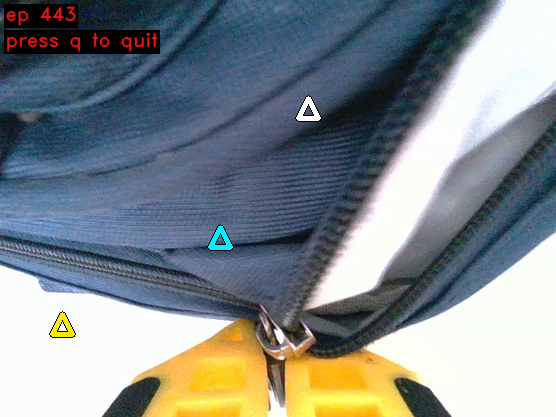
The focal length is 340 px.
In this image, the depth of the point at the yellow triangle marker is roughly 0.135 meters.
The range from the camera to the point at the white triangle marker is 0.080 meters.
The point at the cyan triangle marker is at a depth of 0.094 meters.
